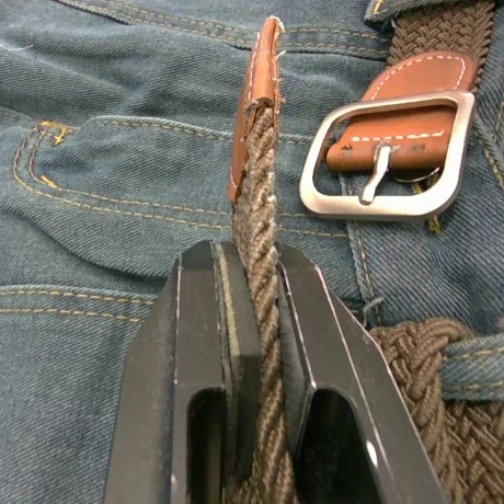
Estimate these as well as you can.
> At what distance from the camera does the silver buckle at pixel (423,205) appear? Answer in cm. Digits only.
9.4
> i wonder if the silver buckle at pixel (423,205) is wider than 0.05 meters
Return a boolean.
False
